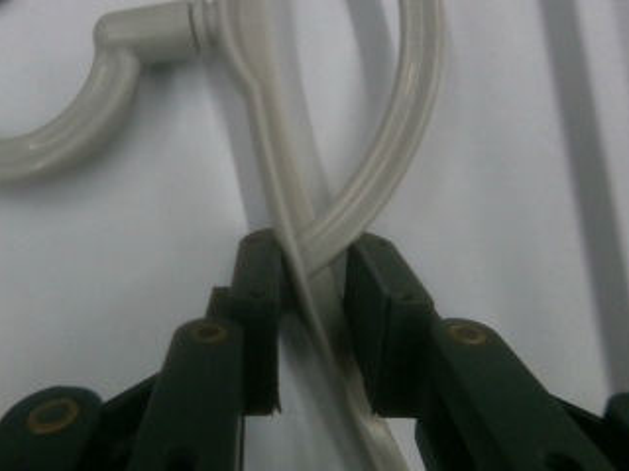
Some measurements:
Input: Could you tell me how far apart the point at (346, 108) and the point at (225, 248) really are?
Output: 4.9 cm
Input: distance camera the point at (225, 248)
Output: 10.8 cm
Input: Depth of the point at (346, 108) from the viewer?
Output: 11.5 cm
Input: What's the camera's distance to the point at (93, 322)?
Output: 10.2 cm
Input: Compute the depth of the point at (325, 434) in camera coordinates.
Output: 9.9 cm
